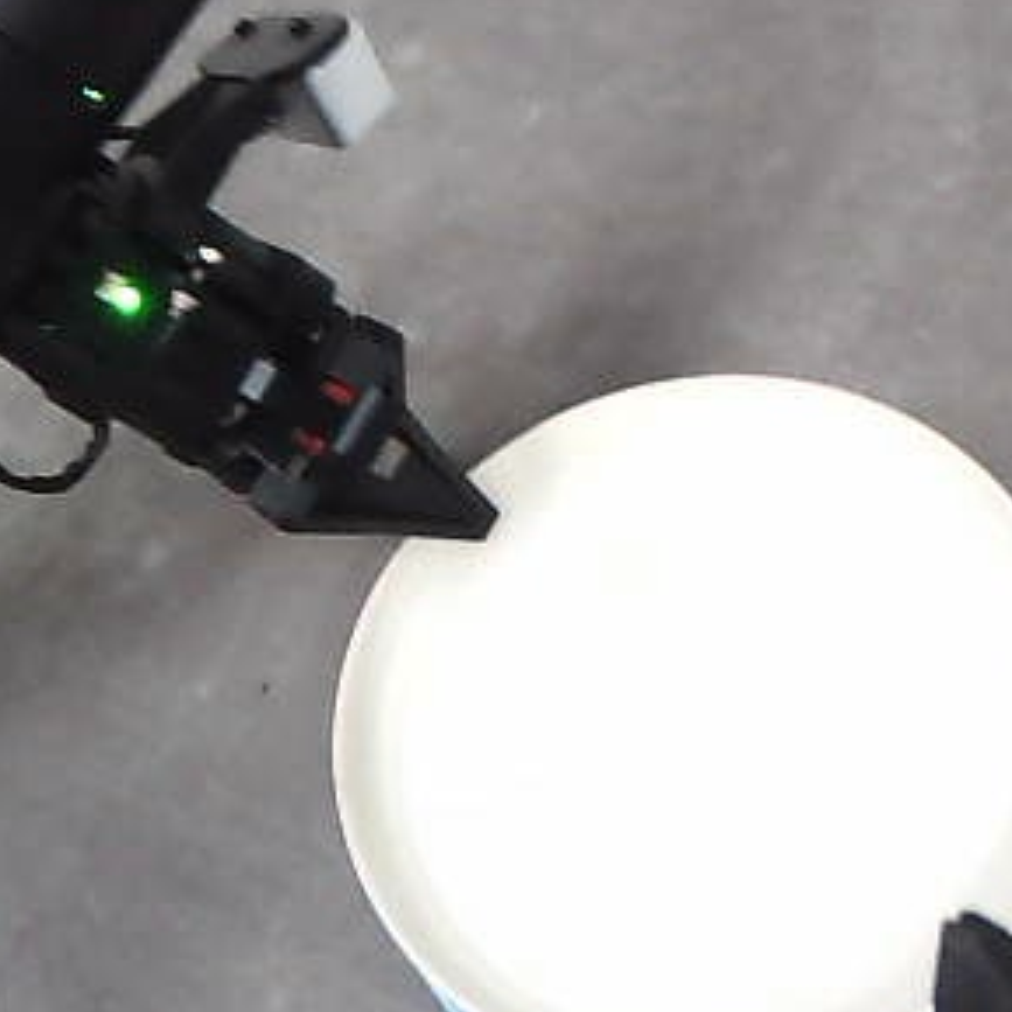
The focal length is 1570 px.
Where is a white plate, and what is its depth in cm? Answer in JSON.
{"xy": [684, 751], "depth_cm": 43.7}
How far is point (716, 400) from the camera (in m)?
0.465
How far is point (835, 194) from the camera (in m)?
0.617
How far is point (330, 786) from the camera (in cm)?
50.0
